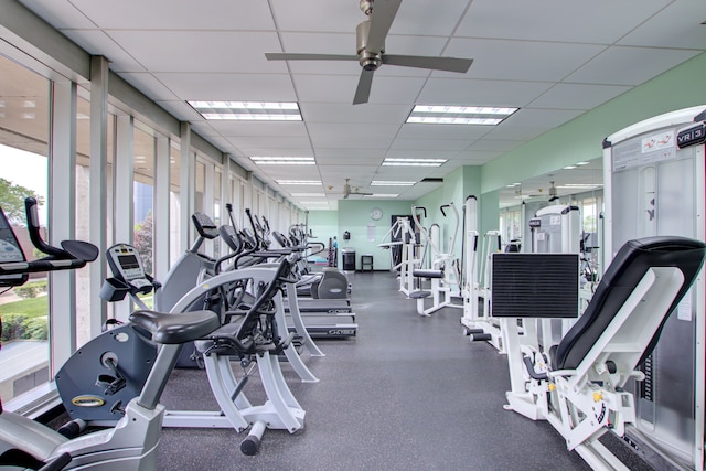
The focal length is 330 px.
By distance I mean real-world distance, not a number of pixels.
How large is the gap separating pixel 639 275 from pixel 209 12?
2.80 m

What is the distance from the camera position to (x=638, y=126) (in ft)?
6.67

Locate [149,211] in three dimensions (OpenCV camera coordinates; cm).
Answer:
(-250, -30, 408)

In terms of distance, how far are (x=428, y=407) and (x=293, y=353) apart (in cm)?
119

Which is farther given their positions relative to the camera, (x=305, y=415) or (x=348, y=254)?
(x=348, y=254)

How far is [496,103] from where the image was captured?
3541 mm

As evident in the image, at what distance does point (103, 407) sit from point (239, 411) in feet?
2.74

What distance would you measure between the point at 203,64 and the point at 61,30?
93cm

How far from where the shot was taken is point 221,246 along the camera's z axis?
6227 mm

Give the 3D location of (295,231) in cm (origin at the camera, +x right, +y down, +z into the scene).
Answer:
(-137, -10, 783)

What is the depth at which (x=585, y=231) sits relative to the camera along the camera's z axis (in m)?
4.46

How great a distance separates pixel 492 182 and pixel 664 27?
3.92 m

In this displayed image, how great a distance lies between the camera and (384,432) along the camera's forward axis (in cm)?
217

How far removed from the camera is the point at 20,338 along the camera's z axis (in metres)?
2.62

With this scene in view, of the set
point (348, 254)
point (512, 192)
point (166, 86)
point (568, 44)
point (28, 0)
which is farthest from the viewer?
point (348, 254)

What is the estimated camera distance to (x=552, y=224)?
321 cm

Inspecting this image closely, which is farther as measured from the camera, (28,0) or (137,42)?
(137,42)

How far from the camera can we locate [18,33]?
2076 mm

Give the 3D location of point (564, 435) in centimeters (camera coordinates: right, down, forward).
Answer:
(125, 119, 197)

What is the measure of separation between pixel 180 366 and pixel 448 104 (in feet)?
12.6

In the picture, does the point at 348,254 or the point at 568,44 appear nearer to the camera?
the point at 568,44

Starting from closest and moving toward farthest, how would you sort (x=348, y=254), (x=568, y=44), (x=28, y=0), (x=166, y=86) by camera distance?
(x=28, y=0), (x=568, y=44), (x=166, y=86), (x=348, y=254)

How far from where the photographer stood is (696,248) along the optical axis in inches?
52.9
